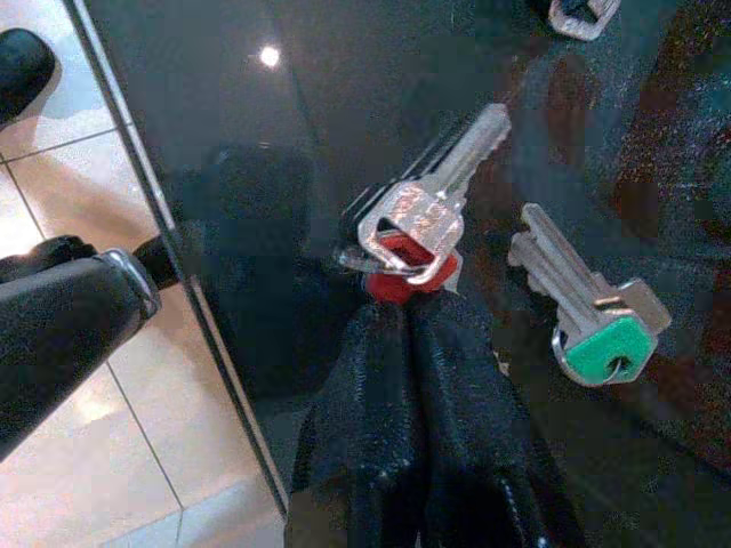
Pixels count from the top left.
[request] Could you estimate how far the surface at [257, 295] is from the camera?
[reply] Approx. 4.0 inches
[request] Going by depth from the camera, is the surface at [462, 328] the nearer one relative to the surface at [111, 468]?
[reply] Yes
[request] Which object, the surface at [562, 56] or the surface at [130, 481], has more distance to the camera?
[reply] The surface at [130, 481]
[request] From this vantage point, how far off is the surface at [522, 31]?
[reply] Approx. 4.3 inches
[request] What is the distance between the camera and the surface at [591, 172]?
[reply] Approx. 4.7 inches
